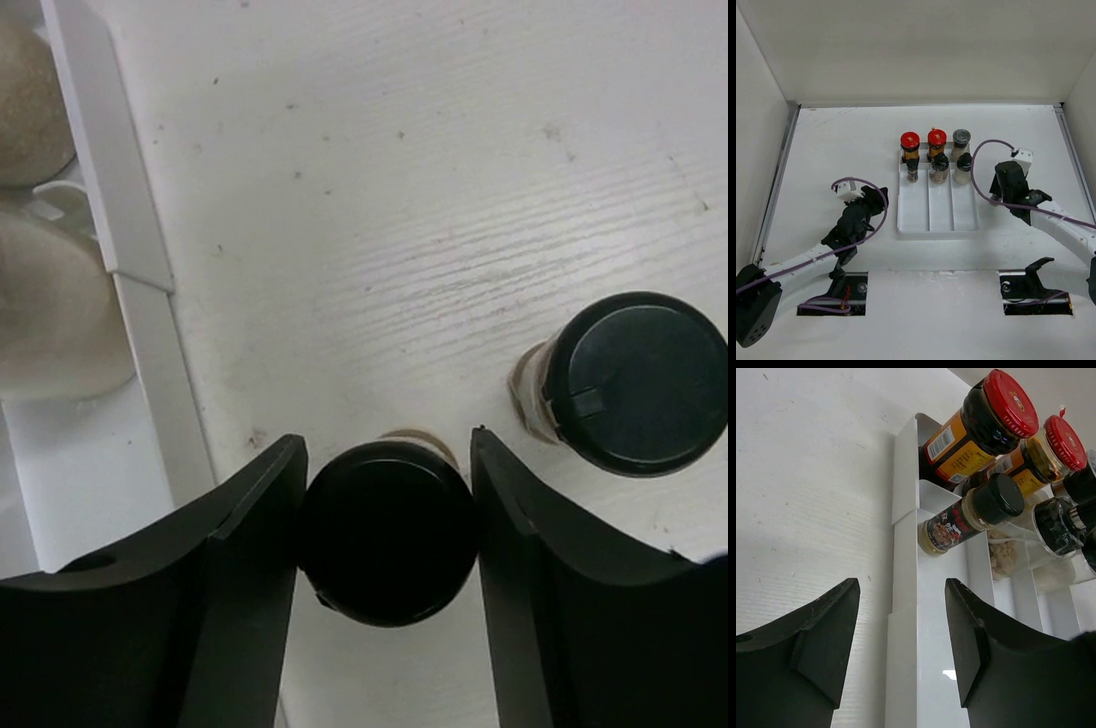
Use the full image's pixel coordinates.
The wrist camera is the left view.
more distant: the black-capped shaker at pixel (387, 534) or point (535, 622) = the black-capped shaker at pixel (387, 534)
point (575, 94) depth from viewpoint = 23.5 cm
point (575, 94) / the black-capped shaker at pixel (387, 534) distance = 19.9 cm
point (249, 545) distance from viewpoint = 9.6 cm
